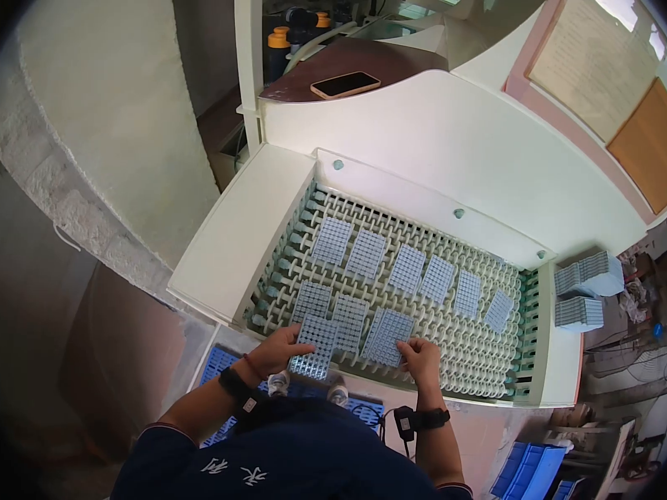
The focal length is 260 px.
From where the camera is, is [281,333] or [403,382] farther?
[403,382]

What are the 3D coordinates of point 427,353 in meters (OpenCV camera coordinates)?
(0.175, 0.195, 0.431)

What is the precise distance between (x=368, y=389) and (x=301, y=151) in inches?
51.44

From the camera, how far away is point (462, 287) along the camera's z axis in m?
0.578

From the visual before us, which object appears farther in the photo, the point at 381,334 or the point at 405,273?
the point at 405,273

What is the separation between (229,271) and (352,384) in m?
1.142

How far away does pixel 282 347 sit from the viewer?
41.5 cm

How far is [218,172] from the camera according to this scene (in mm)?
1052

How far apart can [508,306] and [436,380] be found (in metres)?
0.354

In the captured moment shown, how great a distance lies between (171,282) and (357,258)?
40.1 centimetres

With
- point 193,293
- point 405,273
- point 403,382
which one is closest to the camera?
point 193,293

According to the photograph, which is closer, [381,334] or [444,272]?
[381,334]

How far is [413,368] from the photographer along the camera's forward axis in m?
0.428

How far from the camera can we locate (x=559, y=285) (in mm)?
494

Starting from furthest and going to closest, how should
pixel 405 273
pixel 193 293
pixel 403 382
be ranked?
pixel 405 273, pixel 403 382, pixel 193 293

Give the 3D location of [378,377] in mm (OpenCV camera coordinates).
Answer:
(93, 270, 490)

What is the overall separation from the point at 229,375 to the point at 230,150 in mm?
948

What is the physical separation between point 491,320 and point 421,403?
0.311m

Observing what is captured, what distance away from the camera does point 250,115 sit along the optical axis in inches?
22.26

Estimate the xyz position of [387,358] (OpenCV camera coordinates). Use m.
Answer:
(0.108, 0.220, 0.479)

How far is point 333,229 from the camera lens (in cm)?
60.3

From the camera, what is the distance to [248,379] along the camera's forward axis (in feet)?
1.234

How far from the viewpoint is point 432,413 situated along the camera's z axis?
1.181 ft
